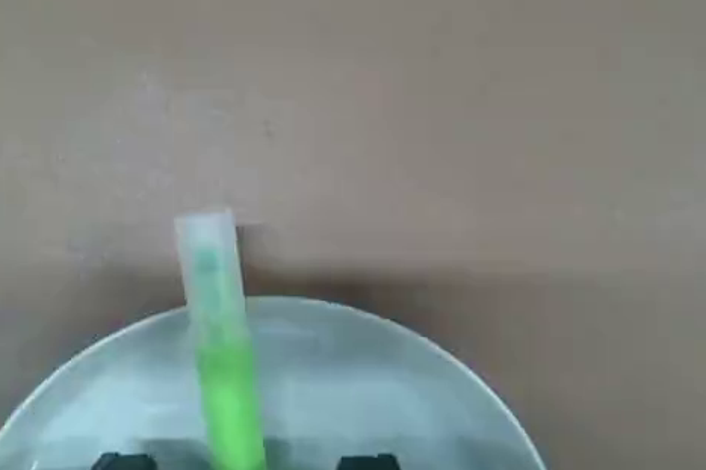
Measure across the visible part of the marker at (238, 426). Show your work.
Actual size ≈ 1.5 cm
Endpoints: (208, 431), (262, 423)
Size in the image = sqrt((262 - 208)^2 + (431 - 423)^2) = 55 px
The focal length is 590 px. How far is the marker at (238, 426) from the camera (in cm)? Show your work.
Depth = focal length * actual size / size in the image = 590 * 1.5 / 55 = 16.1 cm
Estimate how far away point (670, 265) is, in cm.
19.5
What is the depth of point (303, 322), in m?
0.176
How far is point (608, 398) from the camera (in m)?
0.196
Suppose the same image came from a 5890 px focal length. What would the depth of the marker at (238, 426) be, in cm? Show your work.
Depth = focal length * actual size / size in the image = 5890 * 1.5 / 55 = 160.6 cm
